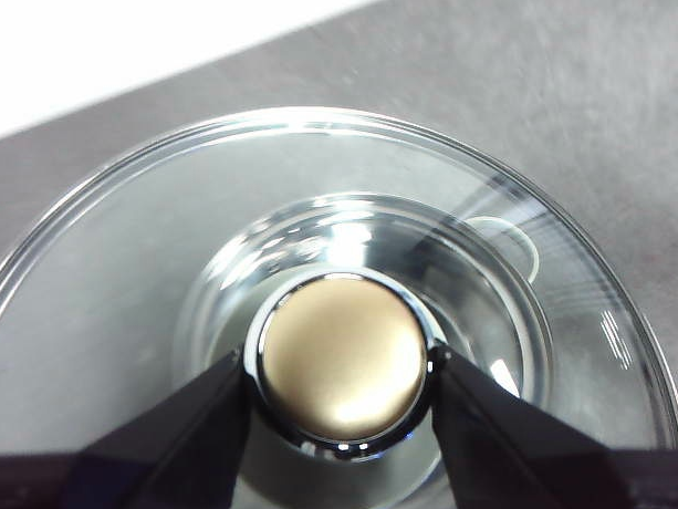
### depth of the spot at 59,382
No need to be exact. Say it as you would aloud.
forty-two centimetres

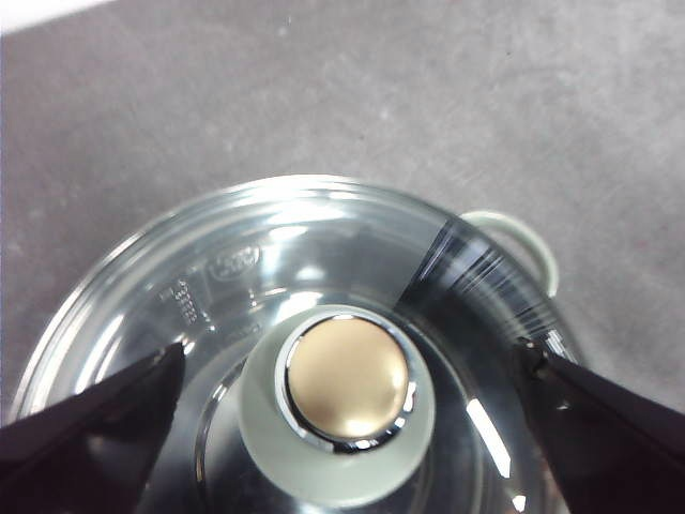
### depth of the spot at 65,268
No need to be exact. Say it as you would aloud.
thirty-seven centimetres

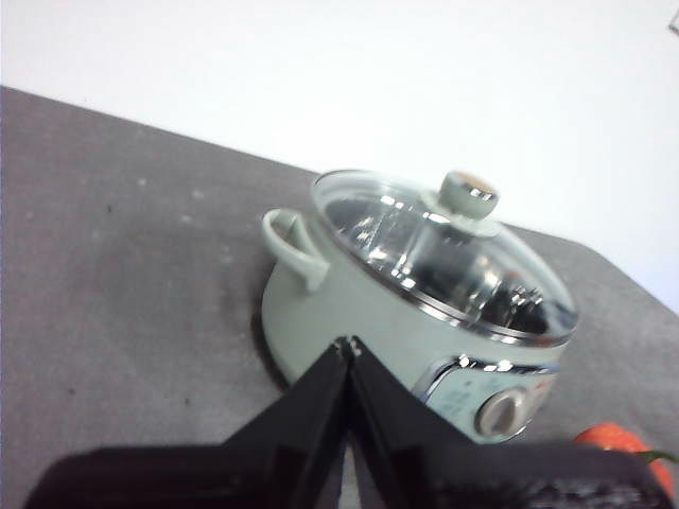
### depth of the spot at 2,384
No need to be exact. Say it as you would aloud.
thirty centimetres

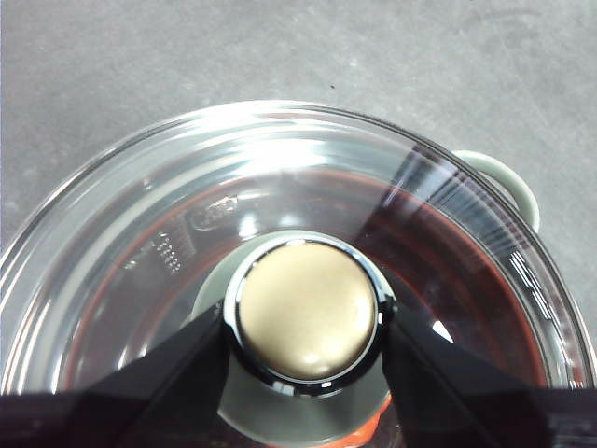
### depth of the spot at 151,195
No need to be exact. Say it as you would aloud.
eighteen centimetres

